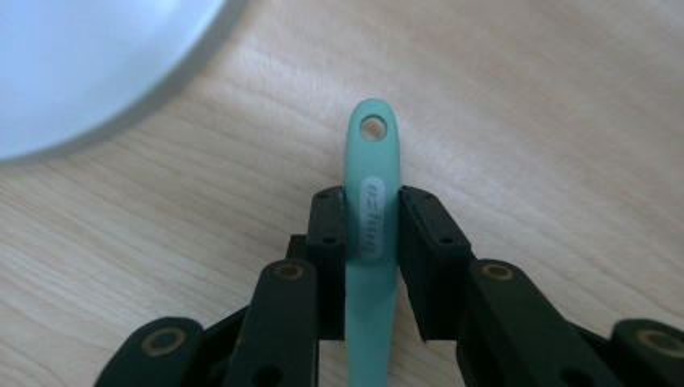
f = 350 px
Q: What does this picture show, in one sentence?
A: A black gripper holds a teal handle above a light wood-grain surface, with part of a pale round dish in the corner.
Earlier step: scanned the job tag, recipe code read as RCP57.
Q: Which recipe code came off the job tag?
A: RCP57
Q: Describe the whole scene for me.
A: A black two-jaw gripper is closed around a teal-green handle with a hole at its end and a pale label on it. A light-coloured round dish or plate is partly visible in the upper left. Everything is over a pale wood-grain surface.
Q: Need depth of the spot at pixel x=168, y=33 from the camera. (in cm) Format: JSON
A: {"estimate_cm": 10.6}
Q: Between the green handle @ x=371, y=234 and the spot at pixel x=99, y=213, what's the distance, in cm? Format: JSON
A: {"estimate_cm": 9.6}
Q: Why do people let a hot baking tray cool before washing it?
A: Sudden cold water can warp the hot metal, and a hot tray can burn your hands.
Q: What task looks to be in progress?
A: Gripping a utensil-like handle
